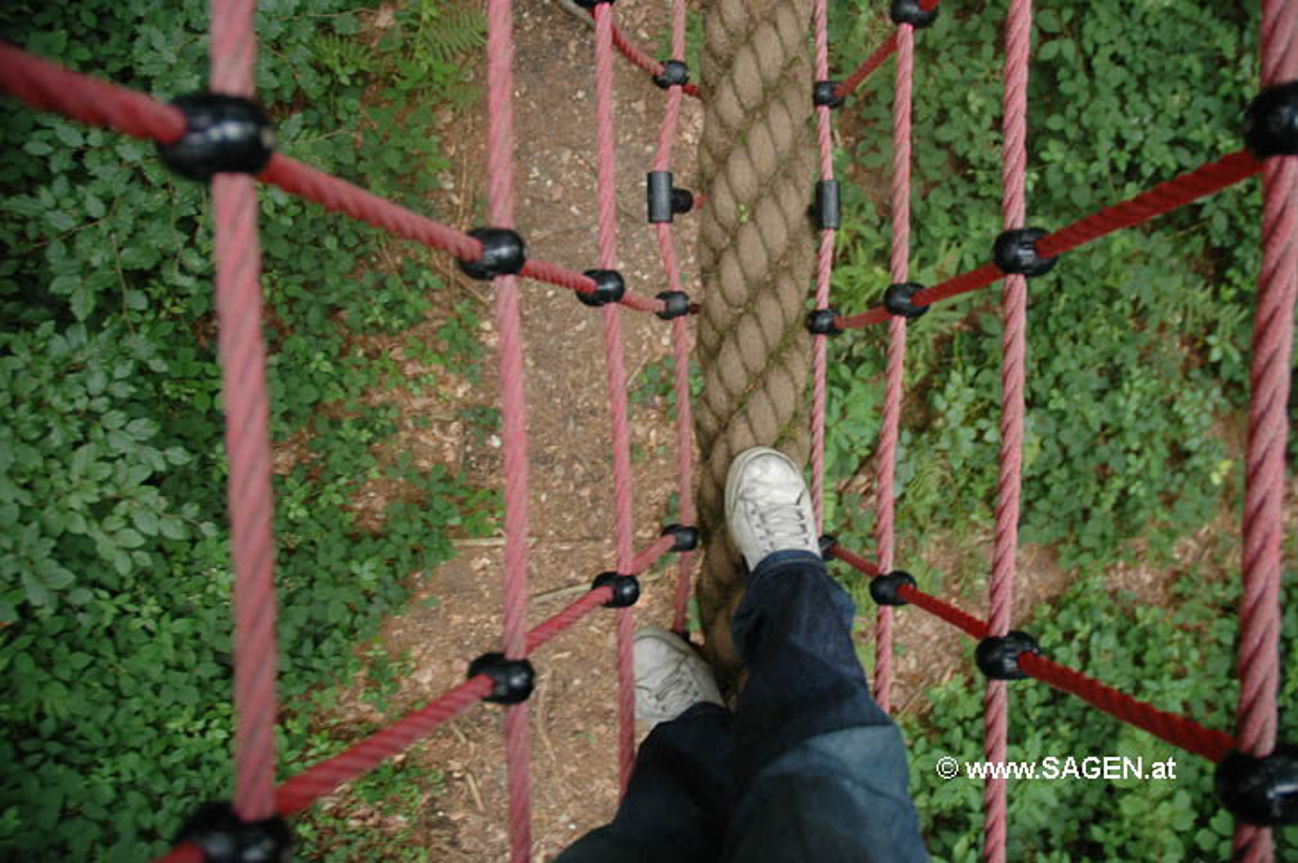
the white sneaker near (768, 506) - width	4 inches
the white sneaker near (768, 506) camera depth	42 inches
